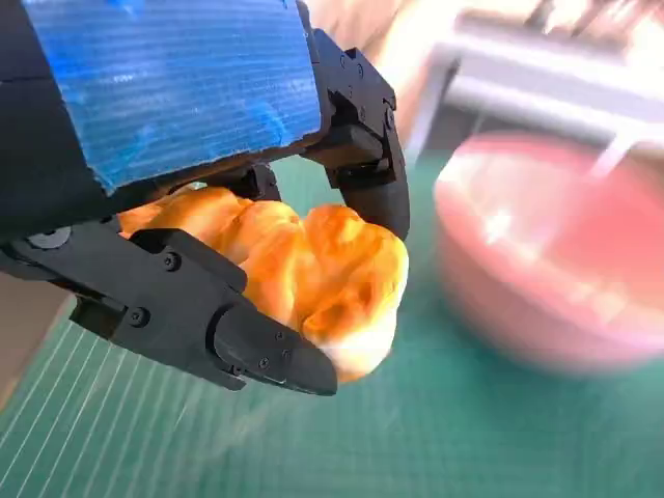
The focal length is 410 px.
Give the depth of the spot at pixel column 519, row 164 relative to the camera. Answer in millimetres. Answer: Roughly 356 millimetres.
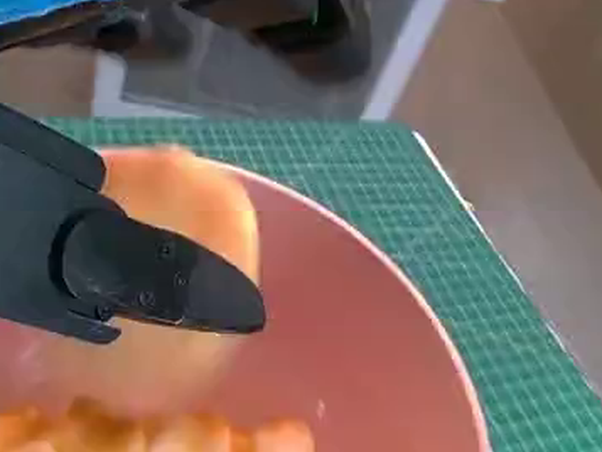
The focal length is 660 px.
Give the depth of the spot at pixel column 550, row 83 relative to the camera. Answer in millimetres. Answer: Roughly 2287 millimetres.
